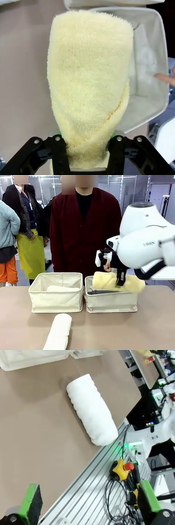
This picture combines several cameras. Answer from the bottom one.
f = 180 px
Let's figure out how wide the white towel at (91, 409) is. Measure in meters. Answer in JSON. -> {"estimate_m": 0.085}
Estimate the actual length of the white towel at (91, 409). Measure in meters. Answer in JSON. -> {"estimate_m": 0.206}
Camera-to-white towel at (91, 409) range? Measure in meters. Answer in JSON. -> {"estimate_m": 0.482}
